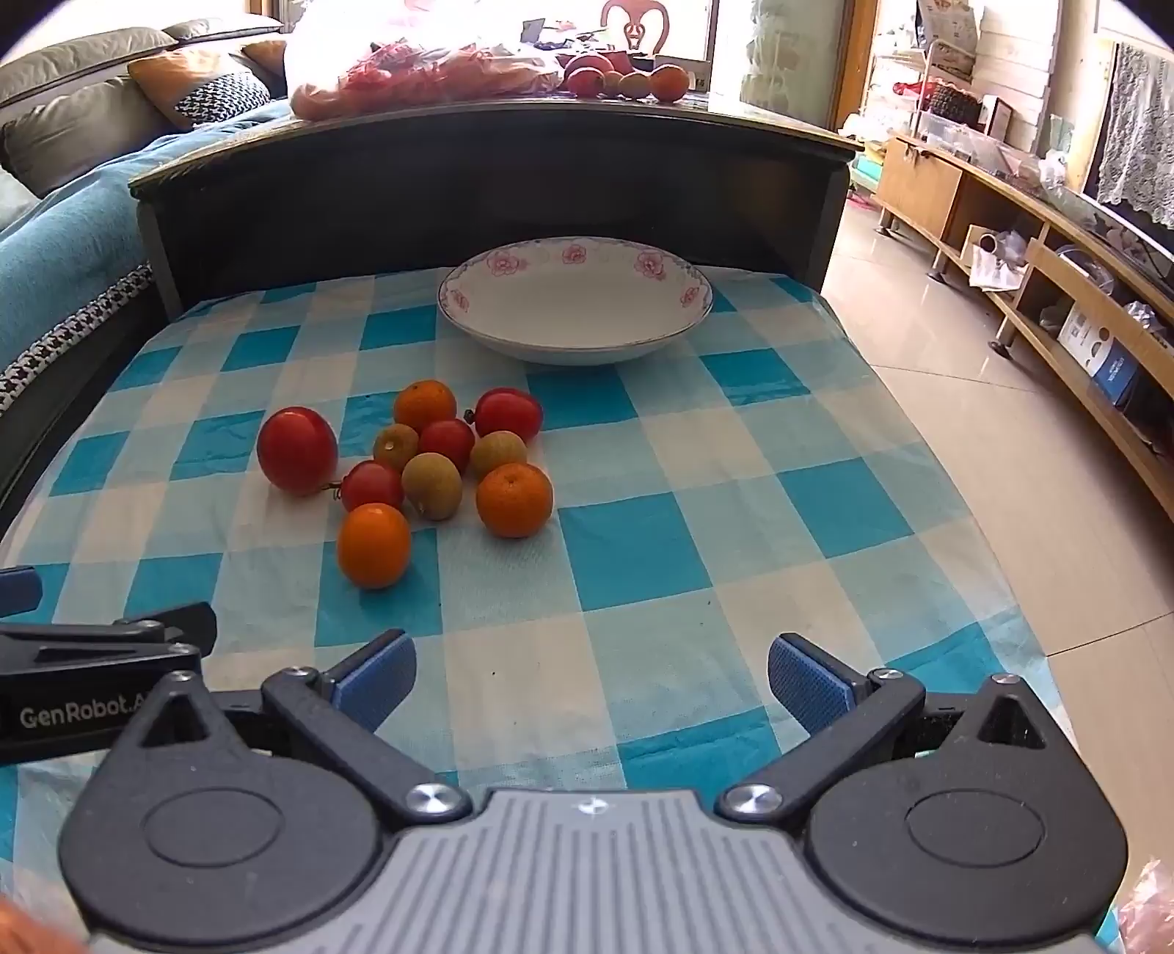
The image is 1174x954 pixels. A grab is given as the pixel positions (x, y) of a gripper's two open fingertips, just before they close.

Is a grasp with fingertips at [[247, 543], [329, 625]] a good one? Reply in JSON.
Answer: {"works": false, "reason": "misses"}

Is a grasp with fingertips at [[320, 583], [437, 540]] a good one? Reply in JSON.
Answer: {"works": true}

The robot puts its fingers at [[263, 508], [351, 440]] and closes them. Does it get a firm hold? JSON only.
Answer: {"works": true}

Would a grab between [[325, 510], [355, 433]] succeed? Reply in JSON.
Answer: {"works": false, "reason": "slips"}

